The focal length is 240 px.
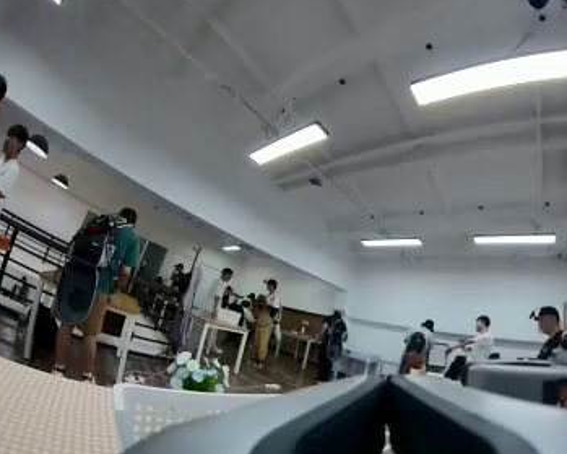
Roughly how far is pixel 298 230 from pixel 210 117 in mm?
2414

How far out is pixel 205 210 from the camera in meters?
3.812

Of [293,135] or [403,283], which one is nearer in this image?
[293,135]

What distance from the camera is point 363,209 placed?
391.8cm

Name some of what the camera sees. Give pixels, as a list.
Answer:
- basket [171, 409]

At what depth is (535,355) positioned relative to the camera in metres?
2.140

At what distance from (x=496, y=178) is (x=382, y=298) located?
3285 mm

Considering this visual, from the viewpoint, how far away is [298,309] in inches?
217.01

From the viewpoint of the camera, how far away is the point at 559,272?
7.564 feet

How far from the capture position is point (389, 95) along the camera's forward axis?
2.350 m

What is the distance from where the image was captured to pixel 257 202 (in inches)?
170.03

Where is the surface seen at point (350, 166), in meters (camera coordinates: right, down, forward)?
(0.920, -0.889, 3.453)

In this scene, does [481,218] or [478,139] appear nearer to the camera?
[478,139]

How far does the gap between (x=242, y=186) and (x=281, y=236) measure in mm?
1096

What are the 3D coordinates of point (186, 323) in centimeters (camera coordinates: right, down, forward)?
(-129.0, 116.7, 312.1)

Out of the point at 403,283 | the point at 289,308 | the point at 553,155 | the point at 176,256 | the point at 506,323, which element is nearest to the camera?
the point at 553,155

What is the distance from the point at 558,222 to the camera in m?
2.107

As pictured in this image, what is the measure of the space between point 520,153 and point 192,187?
432.9 cm
